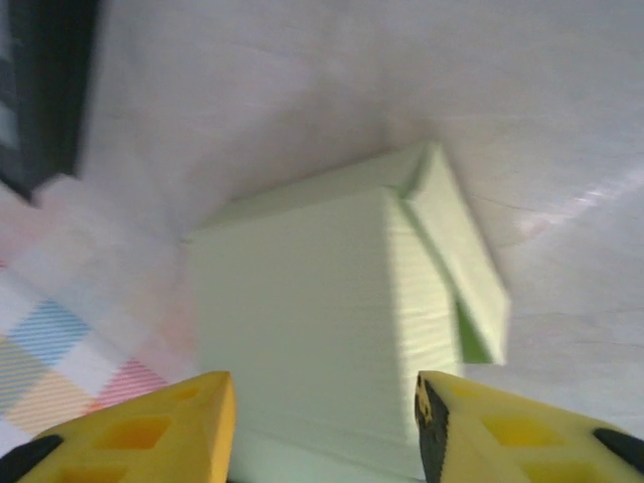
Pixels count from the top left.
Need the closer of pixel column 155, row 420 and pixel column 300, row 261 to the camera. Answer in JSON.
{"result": "pixel column 155, row 420"}
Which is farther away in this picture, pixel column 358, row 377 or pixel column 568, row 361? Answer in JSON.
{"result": "pixel column 568, row 361"}
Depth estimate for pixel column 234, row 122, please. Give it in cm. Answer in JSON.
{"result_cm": 21.5}
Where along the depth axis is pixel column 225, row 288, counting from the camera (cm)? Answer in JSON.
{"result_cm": 21.1}
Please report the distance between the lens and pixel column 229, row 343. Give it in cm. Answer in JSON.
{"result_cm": 21.1}
